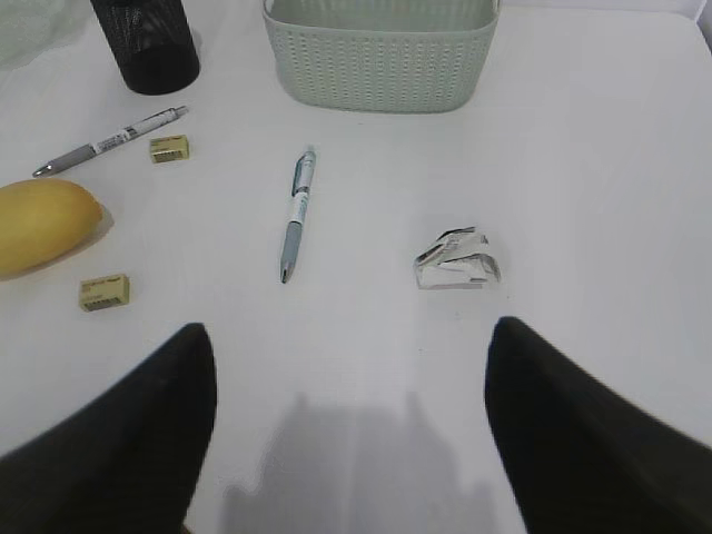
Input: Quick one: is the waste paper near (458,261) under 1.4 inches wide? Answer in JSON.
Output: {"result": false}
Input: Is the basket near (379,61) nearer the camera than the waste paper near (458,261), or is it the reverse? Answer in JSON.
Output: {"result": "waste paper"}
